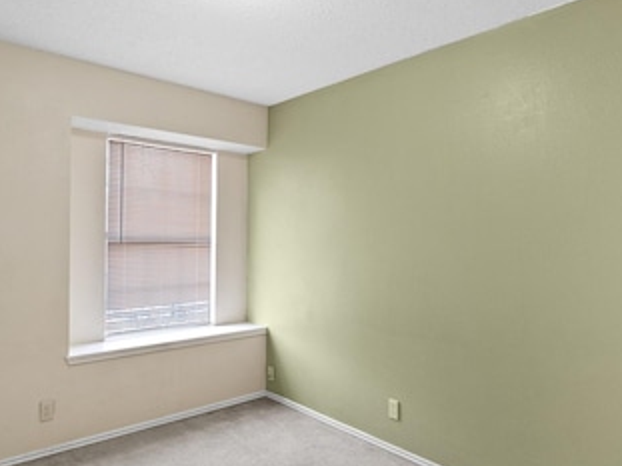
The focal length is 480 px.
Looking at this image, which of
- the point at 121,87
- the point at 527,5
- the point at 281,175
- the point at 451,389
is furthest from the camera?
the point at 281,175

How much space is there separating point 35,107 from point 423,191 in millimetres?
2427

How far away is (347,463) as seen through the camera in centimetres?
288

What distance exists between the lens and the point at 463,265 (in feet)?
8.85

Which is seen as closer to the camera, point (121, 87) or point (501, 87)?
point (501, 87)

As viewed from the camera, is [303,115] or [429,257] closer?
[429,257]

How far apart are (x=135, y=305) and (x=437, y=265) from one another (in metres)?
2.31

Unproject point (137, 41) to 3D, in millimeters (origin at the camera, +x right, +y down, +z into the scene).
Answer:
(-1012, -1116, 2791)

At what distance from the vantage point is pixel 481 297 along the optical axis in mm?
2609

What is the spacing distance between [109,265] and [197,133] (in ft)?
3.89

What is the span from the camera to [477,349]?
262cm

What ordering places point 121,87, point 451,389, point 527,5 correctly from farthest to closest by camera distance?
point 121,87
point 451,389
point 527,5

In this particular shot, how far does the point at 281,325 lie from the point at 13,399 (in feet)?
6.17

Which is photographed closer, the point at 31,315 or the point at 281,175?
the point at 31,315

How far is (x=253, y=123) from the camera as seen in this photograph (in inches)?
158

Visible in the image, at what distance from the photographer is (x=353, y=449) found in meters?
3.08

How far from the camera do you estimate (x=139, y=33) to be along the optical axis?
268 centimetres

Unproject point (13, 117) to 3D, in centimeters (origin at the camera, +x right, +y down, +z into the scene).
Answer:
(-177, -69, 286)

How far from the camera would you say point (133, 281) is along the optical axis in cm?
367

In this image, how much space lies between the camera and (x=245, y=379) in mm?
3927

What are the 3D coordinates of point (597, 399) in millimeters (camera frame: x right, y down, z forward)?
(1299, 755, 2141)

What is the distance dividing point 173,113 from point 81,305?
152 centimetres

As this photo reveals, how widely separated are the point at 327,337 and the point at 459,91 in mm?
1917
